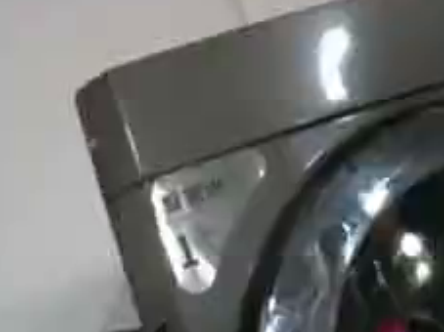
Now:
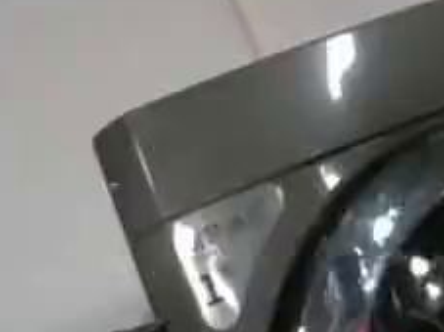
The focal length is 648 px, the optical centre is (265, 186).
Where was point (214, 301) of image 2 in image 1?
[189, 263]
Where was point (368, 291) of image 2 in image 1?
[344, 262]
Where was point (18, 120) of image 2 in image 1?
[2, 85]
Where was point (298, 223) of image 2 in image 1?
[279, 191]
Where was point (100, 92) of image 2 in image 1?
[88, 63]
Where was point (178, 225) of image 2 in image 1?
[157, 185]
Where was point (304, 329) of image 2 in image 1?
[275, 297]
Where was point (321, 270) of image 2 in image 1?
[298, 241]
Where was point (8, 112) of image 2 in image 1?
out of view
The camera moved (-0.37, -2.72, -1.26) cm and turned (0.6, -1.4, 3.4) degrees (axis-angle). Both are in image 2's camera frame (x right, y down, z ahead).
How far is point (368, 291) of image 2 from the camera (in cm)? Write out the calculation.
In image 1: (344, 262)
Lens distortion: small
Without the rotation = (344, 262) rotated by (-0.6, 1.4, -3.4) degrees = (365, 264)
Disparity in y = 264 − 291 = -27 px
Pixels from centre = 264 − 186 = 78 px
Depth = (focal length × move down − pixels from centre × move ahead) / disparity = (648 × (-2.72) − 78 × (-1.26)) / (-27) = (-1762.56 − (-98.28)) / (-27) = -1664.28 / (-27) = 61.6 cm
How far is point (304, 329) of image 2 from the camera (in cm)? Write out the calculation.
In image 1: (275, 297)
Lens distortion: small
Without the rotation = (275, 297) rotated by (-0.6, 1.4, -3.4) degrees = (298, 303)
Disparity in y = 303 − 329 = -26 px
Pixels from centre = 303 − 186 = 117 px
Depth = (focal length × move down − pixels from centre × move ahead) / disparity = (648 × (-2.72) − 117 × (-1.26)) / (-26) = (-1762.56 − (-147.42)) / (-26) = -1615.14 / (-26) = 62.1 cm
